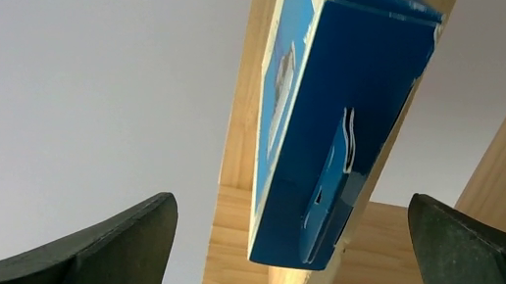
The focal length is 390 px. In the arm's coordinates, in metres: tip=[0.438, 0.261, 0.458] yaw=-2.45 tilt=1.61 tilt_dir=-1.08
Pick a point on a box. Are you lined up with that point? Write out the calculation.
Box: at (350, 44)
Going straight down, the gripper lands at: (285, 196)
Offset right in the image ≈ 0.067 m
Offset up in the image ≈ -0.006 m, ignoring height (the point only appears above the landing spot because of the viewpoint)
Image right, in the arm's axes = (cos(yaw), sin(yaw)) = (cos(-2.45), sin(-2.45)) = (-0.770, -0.638)
Image up, in the arm's axes = (-sin(yaw), cos(yaw)) = (0.638, -0.770)
Move = offset right × image right + offset up × image up = 0.067 × (-0.770, -0.638) + (-0.006) × (0.638, -0.770) = (-0.055, -0.038) m
New position = tip + move = (0.438, 0.261) + (-0.055, -0.038) = (0.383, 0.223) m
Length of the move = √((-0.055)² + (-0.038)²) = 0.067 m
Lined up (within 0.02 m)? 0.067 ≥ 0.02, so no
